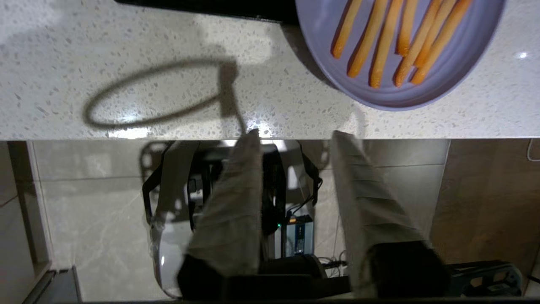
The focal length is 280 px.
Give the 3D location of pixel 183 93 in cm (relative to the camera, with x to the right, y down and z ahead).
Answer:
(-7.1, -5.2, 22.4)

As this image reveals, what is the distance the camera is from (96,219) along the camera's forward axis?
1039 mm

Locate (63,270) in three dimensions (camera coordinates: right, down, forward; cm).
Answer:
(-80.8, 44.5, 106.1)

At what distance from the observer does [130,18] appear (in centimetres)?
20.0

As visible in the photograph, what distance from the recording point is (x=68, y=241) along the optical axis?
103.8 cm

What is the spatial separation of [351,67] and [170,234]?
0.804 metres

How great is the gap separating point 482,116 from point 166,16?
344 millimetres

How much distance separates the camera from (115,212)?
1.045m

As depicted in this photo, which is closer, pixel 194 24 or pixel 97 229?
pixel 194 24

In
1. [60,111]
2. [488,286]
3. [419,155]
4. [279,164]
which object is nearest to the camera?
[60,111]

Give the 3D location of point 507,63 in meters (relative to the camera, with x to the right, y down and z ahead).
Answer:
(0.260, -0.102, 0.300)

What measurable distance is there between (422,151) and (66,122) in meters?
1.336

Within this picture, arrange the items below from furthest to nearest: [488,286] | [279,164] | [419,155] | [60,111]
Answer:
[419,155]
[279,164]
[488,286]
[60,111]

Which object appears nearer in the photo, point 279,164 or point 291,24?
point 291,24

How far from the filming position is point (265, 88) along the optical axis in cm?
24.1

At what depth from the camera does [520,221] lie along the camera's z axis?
5.024 feet

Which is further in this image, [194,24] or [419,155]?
[419,155]

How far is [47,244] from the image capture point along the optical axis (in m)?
1.023

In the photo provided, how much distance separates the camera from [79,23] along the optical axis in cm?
19.2

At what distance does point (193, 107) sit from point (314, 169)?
30.40 inches

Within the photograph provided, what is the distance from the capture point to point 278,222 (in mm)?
948

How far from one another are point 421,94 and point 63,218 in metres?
1.218

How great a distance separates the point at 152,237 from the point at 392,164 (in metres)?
1.007
